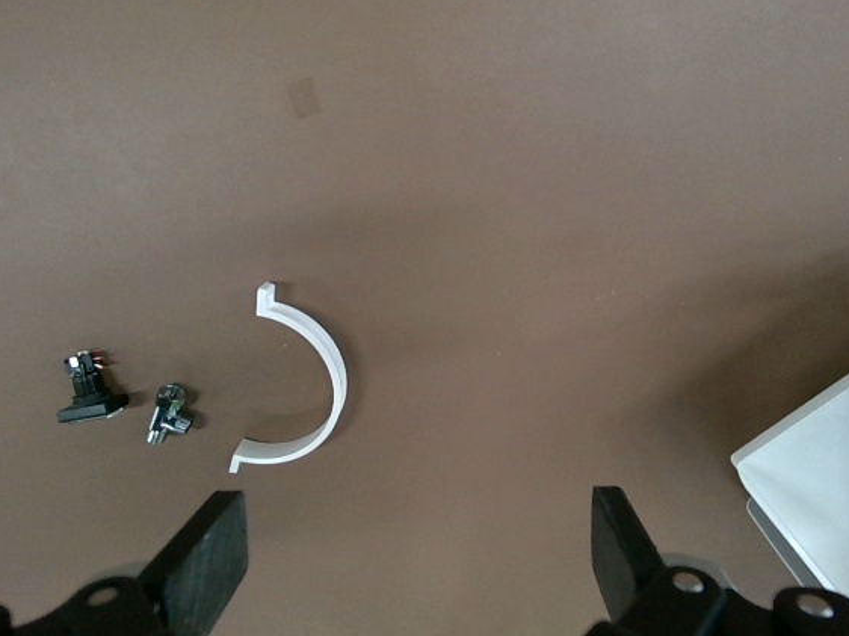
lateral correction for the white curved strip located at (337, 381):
Left.
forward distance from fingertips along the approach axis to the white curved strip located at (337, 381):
370 millimetres.
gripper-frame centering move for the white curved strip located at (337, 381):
Left: 102 millimetres / down: 64 millimetres.
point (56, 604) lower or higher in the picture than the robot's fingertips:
Lower.
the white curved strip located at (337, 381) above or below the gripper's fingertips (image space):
Above.
